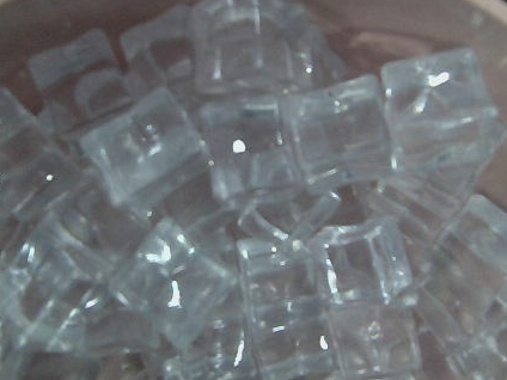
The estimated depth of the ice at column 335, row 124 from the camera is 13.5 cm.
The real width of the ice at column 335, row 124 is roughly 2.3 cm.
